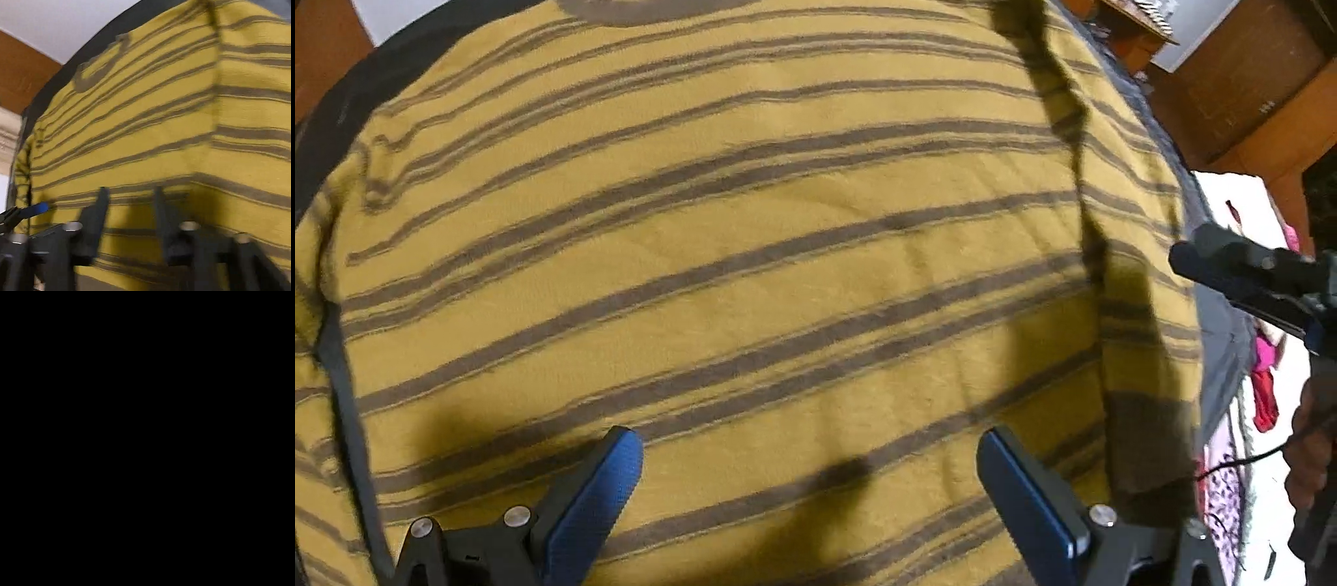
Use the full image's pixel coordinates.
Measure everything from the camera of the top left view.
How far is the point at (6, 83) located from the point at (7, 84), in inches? 0.7in
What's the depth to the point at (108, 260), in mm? 204mm from the camera.
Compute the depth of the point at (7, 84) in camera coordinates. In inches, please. Looks like 48.9in.
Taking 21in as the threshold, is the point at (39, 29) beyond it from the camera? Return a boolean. true
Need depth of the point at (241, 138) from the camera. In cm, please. 15.3cm.
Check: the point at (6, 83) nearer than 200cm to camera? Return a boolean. true
